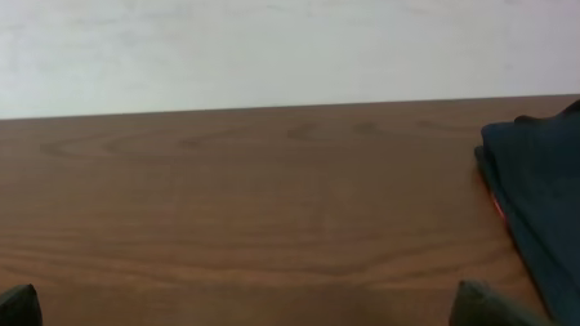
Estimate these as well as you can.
the surface at (226, 106)–the surface at (177, 266) distance (mm) = 312
the surface at (397, 173)–the surface at (1, 224) distance (mm) = 406
the surface at (232, 151)–the surface at (85, 163) distance (mm) = 182
proximity winner the surface at (232, 151) vs the surface at (226, 106) = surface at (232, 151)
depth at the surface at (1, 224) (mm) = 387
estimated depth of the surface at (85, 163) (mm) = 489
measured depth of the surface at (135, 186) (mm) = 441
